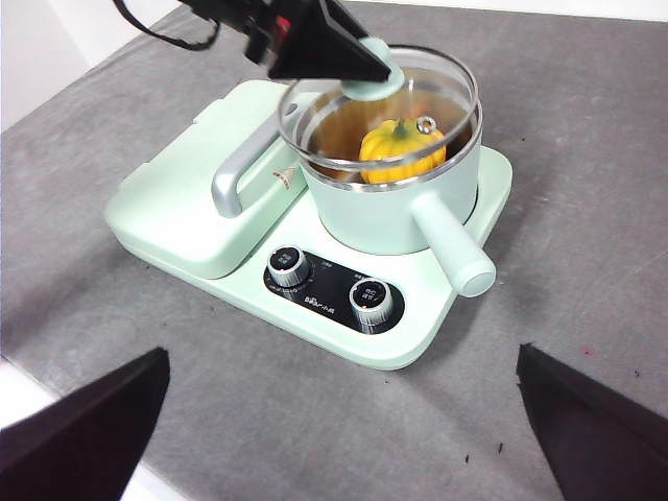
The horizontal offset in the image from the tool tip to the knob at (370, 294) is 2 centimeters to the right.
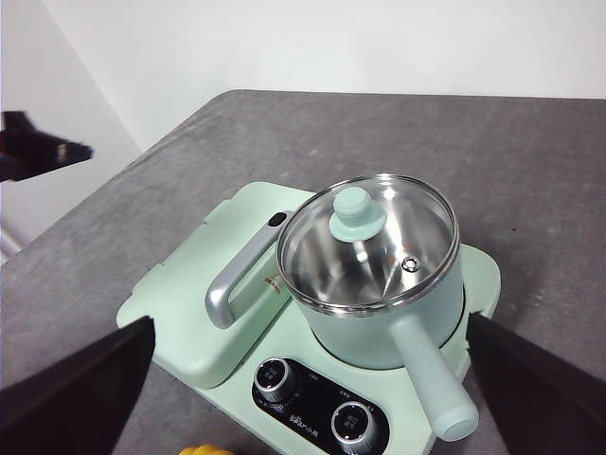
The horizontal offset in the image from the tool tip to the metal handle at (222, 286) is 8 centimeters to the left.
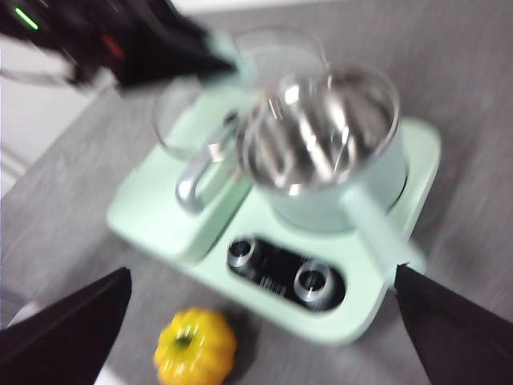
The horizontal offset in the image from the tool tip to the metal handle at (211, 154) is 6 centimeters to the left.
